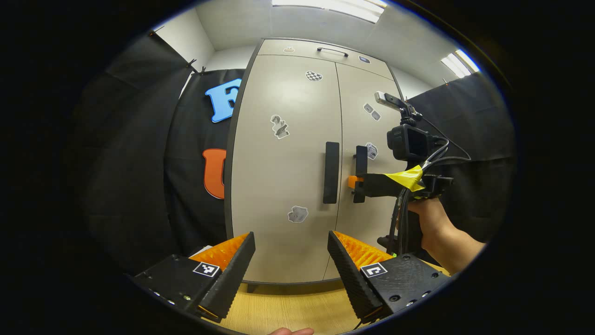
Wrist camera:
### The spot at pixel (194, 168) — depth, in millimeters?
Roughly 643 millimeters

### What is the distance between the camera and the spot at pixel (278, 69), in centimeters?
Roughly 30.8 centimeters

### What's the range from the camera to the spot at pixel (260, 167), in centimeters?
Roughly 29.9 centimeters

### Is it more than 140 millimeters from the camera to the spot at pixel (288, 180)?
Yes

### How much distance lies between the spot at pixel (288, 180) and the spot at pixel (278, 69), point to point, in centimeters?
Roughly 32.8 centimeters

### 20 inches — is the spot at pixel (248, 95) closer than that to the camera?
Yes

